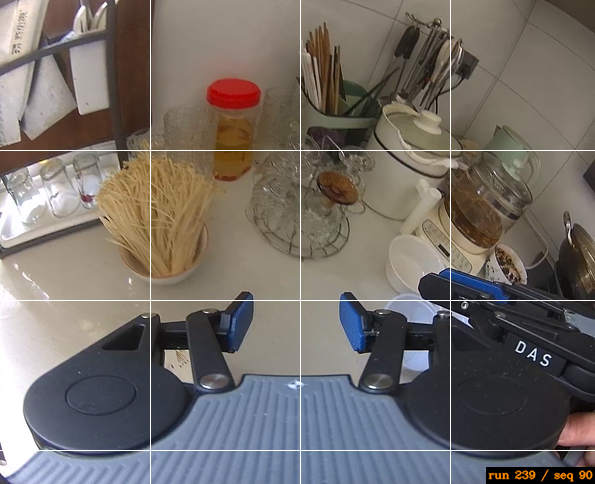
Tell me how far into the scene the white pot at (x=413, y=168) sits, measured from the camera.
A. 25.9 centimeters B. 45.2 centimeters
B.
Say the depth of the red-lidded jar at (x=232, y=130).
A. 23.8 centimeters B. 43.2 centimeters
B.
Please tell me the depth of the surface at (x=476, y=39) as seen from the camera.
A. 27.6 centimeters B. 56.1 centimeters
B.
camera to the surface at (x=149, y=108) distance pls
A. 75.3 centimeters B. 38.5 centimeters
B.
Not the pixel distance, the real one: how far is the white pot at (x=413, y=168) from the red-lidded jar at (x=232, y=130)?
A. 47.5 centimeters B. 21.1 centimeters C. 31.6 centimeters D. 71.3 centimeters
C.
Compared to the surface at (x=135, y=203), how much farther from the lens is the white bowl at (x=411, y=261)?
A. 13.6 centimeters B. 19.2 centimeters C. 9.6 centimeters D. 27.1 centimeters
B.
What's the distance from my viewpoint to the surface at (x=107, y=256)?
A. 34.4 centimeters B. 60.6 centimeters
A.
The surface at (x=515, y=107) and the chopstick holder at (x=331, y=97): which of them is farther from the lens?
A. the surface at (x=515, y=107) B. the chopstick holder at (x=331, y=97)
A.
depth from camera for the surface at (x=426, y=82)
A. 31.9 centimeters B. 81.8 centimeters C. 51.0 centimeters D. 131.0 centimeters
C.
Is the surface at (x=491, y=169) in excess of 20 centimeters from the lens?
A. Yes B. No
A.
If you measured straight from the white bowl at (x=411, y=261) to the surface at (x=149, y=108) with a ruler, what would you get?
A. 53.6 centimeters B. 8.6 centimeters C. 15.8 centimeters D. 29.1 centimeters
A.
